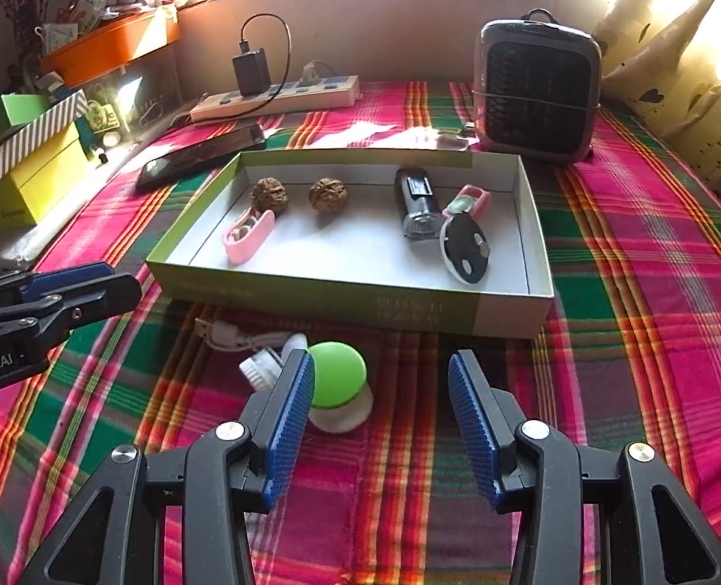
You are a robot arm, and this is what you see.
**Find out if the black cylinder at (416, 203) is farther than 60 cm from the camera
(Y/N)**
N

**Quick check: how far is the shallow green-and-white box at (321, 302) from the small heater at (537, 98)?**
~25.2 cm

**how far behind the green-topped white knob at (336, 383), depth-wise, is the shallow green-and-white box at (321, 302)?**
~4.5 cm

